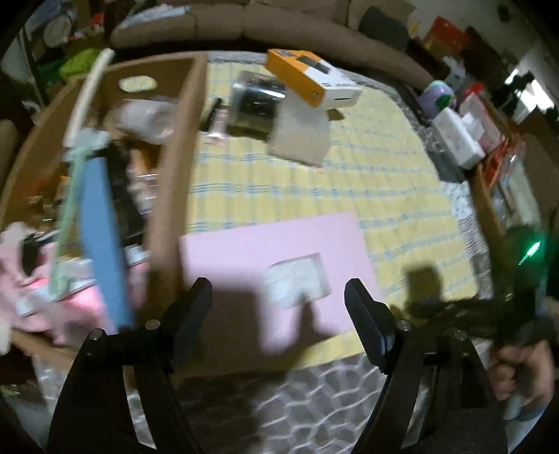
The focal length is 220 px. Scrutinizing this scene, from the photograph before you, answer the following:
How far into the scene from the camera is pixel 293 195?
0.25 m

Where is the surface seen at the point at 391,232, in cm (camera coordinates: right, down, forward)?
(15.4, 0.8, 26.6)

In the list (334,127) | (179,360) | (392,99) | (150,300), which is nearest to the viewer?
(179,360)

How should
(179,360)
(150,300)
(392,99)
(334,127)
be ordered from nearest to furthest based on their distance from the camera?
1. (179,360)
2. (150,300)
3. (334,127)
4. (392,99)

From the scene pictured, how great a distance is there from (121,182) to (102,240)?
9.0 cm

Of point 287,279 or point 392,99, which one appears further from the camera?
point 392,99

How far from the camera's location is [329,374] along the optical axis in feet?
0.59

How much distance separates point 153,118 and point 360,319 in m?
0.25

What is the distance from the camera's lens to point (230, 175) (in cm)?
24.5

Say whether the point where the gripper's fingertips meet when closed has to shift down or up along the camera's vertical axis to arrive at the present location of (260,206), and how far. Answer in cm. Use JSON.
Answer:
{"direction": "up", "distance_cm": 5.6}

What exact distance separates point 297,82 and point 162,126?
0.20 m

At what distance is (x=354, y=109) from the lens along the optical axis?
0.36 m

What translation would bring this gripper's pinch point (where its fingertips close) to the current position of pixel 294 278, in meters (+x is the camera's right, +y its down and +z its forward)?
(0.016, 0.015, 0.070)

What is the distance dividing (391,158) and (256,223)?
267 millimetres

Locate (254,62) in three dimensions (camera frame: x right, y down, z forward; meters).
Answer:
(-0.050, -0.351, 0.370)

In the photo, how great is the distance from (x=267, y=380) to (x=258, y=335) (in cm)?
5.1

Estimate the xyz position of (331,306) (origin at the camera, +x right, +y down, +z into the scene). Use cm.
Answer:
(5.4, 7.9, 20.1)

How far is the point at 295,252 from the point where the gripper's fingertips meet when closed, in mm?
81

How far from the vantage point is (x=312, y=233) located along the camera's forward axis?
0.22 m

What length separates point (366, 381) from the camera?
183 mm

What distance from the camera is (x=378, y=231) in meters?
0.26

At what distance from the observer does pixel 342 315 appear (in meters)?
0.20

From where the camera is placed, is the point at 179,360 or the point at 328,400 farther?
the point at 328,400

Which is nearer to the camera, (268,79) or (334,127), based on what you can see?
(268,79)

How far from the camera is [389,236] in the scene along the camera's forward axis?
263mm

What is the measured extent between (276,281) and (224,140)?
189mm

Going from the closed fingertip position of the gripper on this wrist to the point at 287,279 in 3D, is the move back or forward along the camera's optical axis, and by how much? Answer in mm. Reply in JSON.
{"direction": "forward", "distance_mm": 68}
